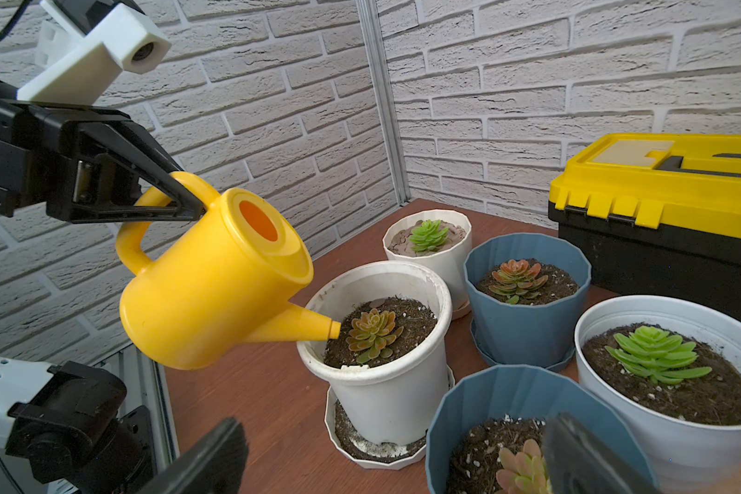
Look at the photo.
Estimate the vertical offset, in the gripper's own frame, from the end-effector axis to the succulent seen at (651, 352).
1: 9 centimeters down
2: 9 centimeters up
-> 1
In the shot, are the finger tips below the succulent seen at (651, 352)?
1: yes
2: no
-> 1
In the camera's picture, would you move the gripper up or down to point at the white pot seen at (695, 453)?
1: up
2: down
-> 2
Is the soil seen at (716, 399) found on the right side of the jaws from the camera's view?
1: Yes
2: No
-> 1
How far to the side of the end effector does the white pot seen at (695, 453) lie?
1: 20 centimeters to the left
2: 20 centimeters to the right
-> 2
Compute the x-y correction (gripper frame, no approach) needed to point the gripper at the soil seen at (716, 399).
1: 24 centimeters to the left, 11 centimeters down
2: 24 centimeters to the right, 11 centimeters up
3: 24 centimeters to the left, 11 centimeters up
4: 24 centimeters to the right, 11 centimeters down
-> 4
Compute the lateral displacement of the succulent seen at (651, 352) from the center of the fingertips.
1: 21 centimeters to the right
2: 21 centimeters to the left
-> 1
